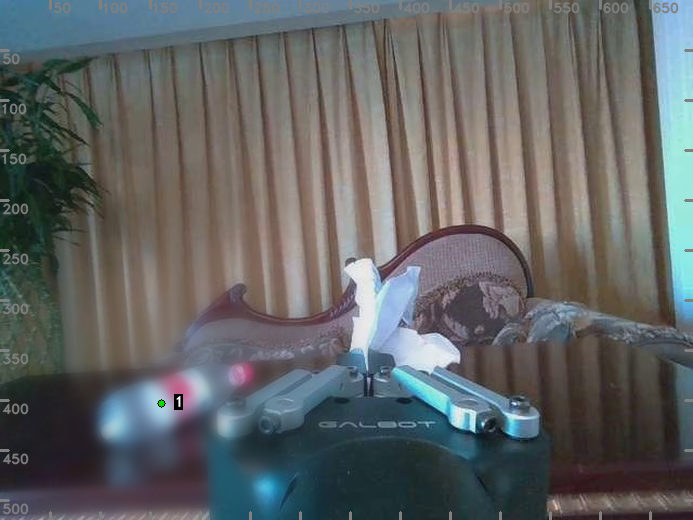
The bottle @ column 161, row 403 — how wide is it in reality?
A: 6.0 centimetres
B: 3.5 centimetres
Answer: A
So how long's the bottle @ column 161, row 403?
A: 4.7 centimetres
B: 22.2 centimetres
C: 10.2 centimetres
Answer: B
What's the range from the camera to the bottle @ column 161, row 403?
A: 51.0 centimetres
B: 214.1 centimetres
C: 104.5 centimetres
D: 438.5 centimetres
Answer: A
